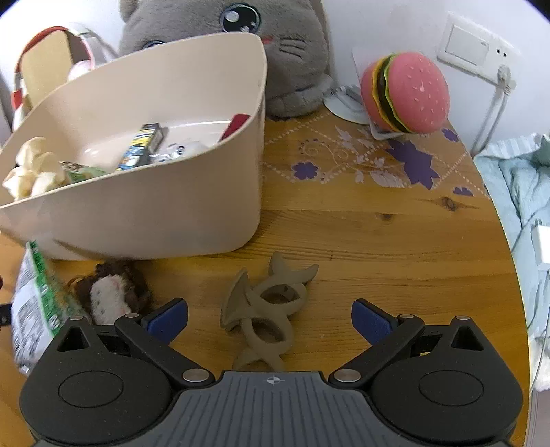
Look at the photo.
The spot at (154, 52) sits 20.6 cm from the camera.
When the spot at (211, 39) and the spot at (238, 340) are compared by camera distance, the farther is the spot at (211, 39).
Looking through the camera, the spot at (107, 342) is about 7.4 cm away.
